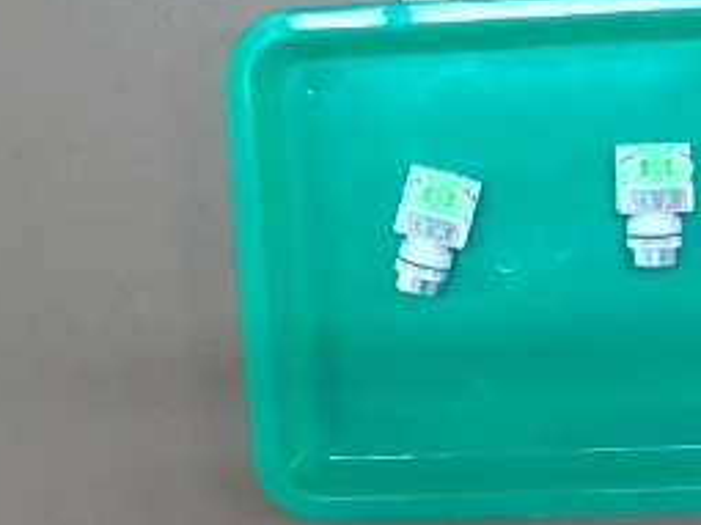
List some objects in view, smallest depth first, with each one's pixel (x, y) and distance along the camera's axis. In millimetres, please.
- small white plastic connector: [652, 180]; 522 mm
- small white plastic connector: [435, 210]; 535 mm

